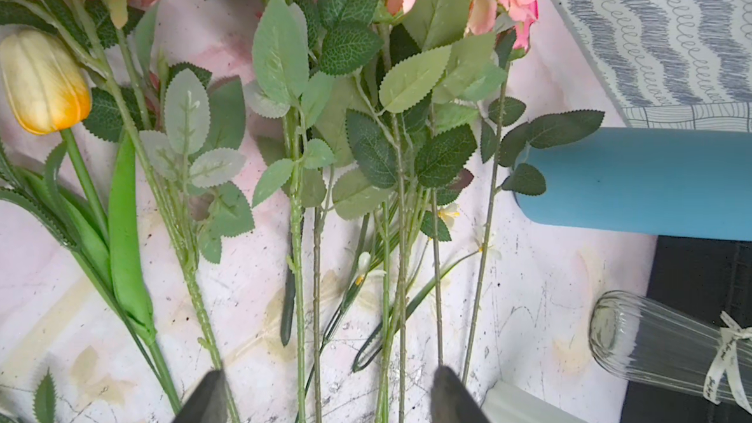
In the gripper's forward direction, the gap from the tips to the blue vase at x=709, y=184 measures 21.6 cm.
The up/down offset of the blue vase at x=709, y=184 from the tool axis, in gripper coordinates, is 7.9 cm down.
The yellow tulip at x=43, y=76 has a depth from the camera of 18.8 cm.
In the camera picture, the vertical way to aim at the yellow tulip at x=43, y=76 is up.
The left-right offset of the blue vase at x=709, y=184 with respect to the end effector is 28.9 cm right.
